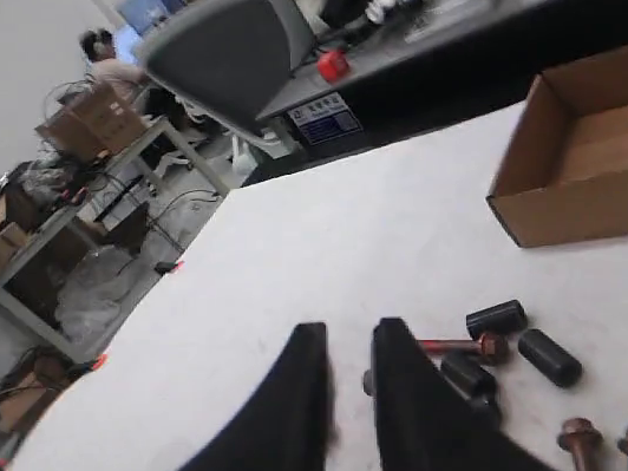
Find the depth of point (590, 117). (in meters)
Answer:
0.469m
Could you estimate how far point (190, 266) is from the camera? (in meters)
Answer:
0.800m
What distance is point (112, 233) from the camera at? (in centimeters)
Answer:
312.8cm
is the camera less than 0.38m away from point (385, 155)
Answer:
nope
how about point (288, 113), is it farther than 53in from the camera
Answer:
nope
